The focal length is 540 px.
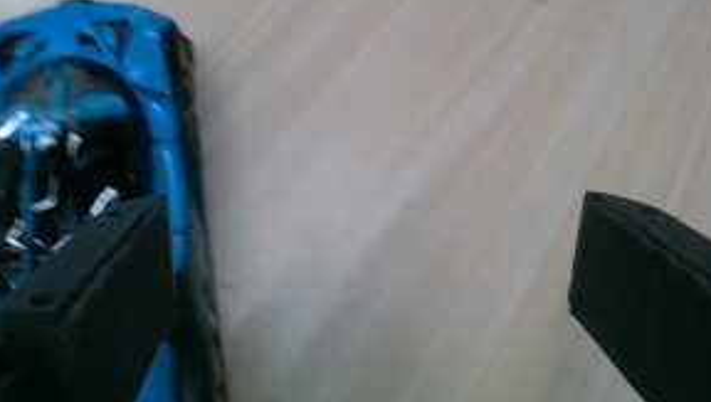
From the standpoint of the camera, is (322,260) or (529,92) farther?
(529,92)

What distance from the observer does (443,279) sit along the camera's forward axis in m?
0.146

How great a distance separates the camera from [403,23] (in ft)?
0.605

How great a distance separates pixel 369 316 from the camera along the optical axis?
0.140 meters

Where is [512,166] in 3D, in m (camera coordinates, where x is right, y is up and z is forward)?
(0.046, 0.010, 0.163)

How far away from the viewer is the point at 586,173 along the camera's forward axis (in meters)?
0.164

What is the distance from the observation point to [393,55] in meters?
0.178

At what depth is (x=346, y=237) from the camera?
5.86 inches

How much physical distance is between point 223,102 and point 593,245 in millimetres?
115

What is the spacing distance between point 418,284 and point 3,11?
0.548 ft

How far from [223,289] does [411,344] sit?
0.051 m

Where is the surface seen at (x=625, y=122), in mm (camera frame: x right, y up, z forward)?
(85, 25, 173)

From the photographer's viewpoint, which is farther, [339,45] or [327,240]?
[339,45]

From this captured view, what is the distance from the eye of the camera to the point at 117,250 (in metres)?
0.073

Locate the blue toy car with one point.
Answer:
(62, 228)

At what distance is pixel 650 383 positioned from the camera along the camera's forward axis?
0.080m

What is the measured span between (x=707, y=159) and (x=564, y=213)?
0.170 ft

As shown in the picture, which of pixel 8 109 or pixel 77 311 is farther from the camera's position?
pixel 8 109
